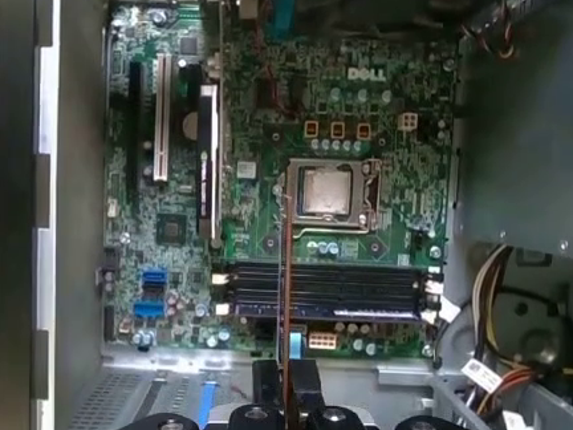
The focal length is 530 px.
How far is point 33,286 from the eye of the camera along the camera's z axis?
0.712 ft

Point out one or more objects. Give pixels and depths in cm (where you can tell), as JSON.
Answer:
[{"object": "processor socket", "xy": [328, 193], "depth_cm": 37.4}, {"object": "ram", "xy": [284, 259]}]

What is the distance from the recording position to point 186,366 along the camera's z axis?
38.6 centimetres

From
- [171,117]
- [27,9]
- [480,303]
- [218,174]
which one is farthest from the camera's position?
[480,303]

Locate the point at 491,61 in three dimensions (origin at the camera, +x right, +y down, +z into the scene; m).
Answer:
(0.130, -0.098, 0.350)

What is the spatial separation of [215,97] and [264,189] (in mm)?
92

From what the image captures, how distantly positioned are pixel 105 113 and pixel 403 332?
267 mm

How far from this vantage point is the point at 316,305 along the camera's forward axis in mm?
370

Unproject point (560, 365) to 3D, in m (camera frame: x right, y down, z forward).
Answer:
(0.204, 0.113, 0.403)

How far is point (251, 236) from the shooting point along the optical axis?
377 millimetres

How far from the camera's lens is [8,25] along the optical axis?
0.691ft

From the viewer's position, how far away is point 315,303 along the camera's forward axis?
37.4 cm

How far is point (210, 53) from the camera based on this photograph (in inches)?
14.53

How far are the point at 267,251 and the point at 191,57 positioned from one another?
14.7 centimetres

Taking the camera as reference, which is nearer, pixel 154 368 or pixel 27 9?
pixel 27 9

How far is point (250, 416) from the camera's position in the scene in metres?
0.120

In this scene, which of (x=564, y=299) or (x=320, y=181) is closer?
(x=320, y=181)

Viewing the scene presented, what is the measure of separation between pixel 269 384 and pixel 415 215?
25.8cm
